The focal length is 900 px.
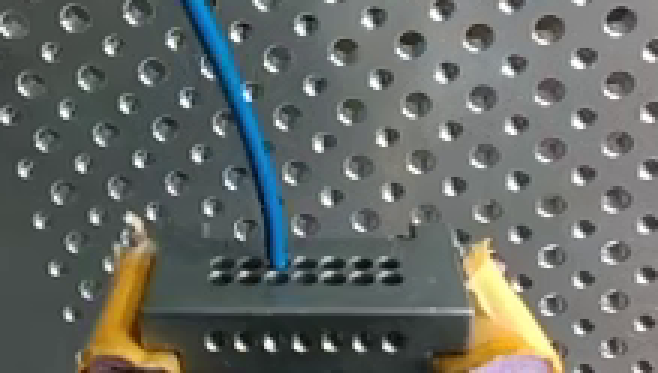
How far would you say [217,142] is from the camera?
291 mm

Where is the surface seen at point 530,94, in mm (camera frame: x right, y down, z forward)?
(61, -28, 279)

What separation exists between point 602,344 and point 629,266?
3.5 cm

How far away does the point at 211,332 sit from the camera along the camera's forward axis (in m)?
0.115

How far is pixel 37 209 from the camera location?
0.307 m

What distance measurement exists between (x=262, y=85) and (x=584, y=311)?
13.7cm

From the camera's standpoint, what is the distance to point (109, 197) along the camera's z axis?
303 mm

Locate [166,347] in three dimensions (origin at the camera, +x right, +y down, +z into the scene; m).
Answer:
(-0.021, 0.020, 0.115)

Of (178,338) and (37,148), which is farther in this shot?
(37,148)

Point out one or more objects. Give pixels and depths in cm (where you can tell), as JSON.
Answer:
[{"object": "cable", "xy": [208, 37]}, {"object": "black connector", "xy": [307, 299], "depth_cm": 11.5}]

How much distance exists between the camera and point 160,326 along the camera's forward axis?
11.4 cm

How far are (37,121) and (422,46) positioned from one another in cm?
12.6

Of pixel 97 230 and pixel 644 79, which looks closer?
pixel 644 79

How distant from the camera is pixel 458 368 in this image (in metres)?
0.115

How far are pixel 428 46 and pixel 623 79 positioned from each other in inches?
2.40

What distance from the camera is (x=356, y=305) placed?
114 mm

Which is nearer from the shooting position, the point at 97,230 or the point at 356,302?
the point at 356,302

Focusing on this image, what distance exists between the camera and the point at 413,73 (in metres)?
0.277
